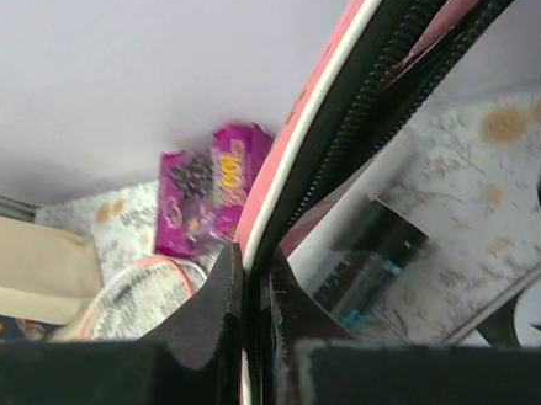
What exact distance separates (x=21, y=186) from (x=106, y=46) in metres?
0.506

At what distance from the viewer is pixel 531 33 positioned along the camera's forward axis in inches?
15.73

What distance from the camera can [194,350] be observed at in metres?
0.072

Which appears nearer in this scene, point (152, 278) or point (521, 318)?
point (521, 318)

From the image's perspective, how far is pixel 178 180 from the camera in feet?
1.925

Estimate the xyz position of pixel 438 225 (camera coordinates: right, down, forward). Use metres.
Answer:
(0.153, 0.021, 0.447)

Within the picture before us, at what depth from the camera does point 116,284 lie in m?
0.696

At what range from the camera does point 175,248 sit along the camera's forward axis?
579 millimetres

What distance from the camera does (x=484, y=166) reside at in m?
0.442

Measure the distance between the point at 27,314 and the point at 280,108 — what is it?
441 millimetres

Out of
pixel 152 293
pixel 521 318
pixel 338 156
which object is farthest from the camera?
pixel 152 293

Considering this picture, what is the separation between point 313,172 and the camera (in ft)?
0.375

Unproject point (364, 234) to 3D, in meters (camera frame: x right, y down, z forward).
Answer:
(0.079, 0.027, 0.415)

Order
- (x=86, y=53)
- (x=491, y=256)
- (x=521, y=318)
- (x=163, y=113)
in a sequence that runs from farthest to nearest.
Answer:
(x=163, y=113) → (x=86, y=53) → (x=491, y=256) → (x=521, y=318)

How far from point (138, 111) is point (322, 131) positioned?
0.499 metres

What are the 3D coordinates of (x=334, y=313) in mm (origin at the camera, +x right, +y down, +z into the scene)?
(52, 90, 395)

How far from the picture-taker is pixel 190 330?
82mm

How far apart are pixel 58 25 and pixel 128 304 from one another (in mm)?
390

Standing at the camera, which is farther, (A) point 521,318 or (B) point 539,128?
(B) point 539,128

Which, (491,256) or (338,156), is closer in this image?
(338,156)

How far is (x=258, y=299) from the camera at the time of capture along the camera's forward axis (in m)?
0.099

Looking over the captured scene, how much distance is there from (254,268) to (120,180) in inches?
27.92

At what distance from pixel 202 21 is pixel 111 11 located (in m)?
0.079
